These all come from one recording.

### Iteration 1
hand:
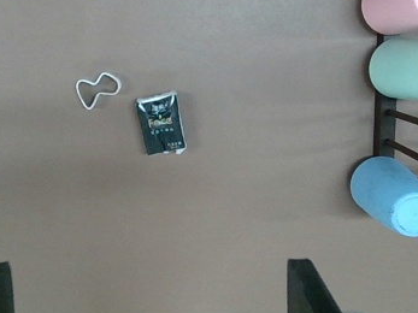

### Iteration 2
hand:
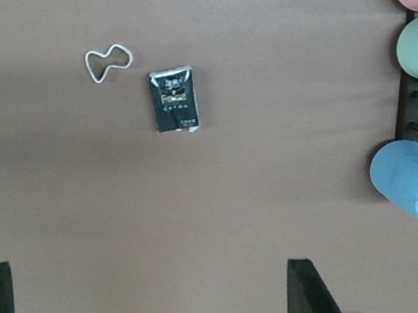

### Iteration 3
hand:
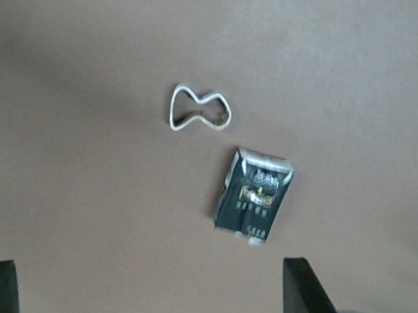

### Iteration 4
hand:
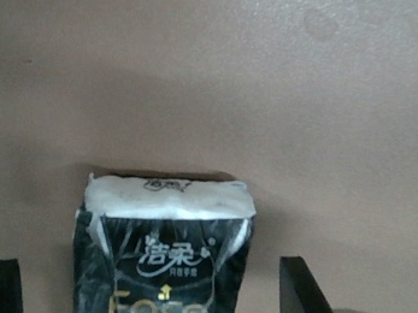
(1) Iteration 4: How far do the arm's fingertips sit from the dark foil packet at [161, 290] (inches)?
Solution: ~1 in.
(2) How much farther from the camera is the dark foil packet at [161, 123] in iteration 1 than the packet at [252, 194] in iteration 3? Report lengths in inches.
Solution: 7 in.
